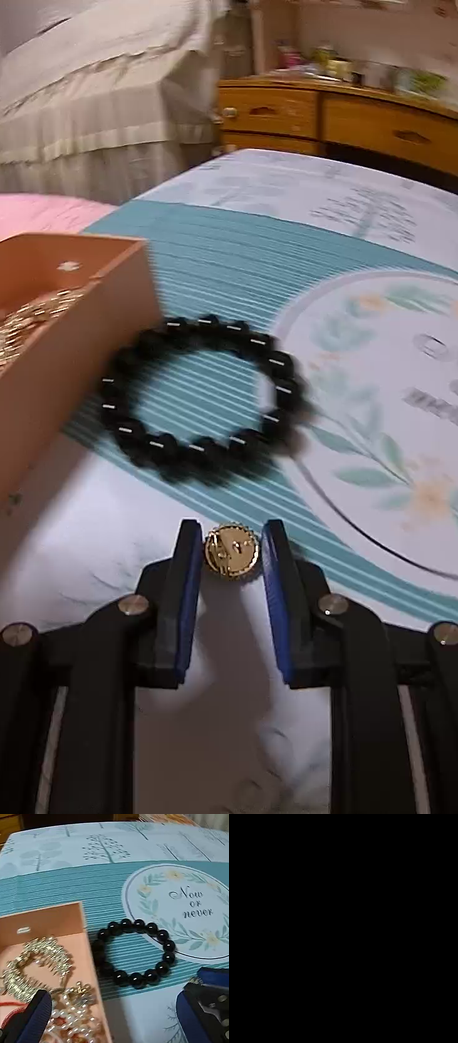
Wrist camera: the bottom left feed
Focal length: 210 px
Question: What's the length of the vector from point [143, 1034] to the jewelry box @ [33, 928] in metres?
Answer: 0.154 m.

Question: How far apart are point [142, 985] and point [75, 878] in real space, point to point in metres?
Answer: 0.198 m.

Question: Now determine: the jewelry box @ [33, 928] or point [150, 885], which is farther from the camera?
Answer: Point [150, 885].

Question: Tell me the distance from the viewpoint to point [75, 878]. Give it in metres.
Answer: 0.309 m.

